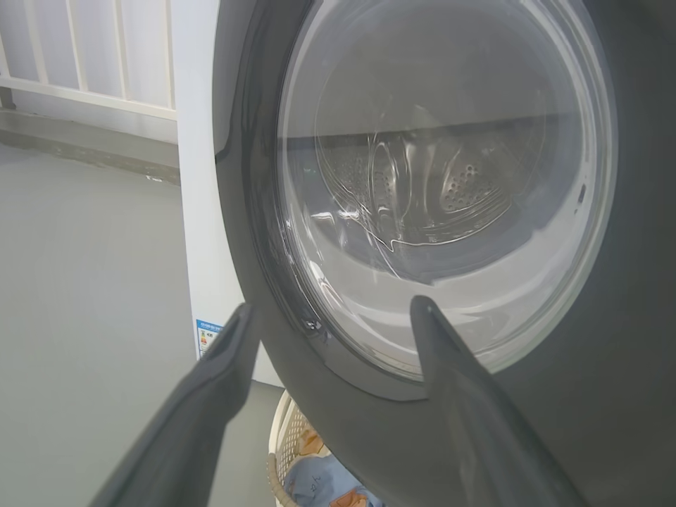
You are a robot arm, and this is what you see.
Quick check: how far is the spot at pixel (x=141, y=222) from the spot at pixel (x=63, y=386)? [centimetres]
It comes to 60.8 centimetres.

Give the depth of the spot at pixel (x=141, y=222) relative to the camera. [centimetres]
It's about 107.4 centimetres away.

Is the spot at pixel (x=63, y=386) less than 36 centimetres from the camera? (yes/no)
No.

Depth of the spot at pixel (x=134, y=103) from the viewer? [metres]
The depth is 1.333 metres.

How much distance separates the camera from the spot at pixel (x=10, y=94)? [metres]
Roughly 1.455 metres from the viewpoint.

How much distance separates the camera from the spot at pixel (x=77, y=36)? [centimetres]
The camera is 123.5 centimetres from the spot at pixel (x=77, y=36).

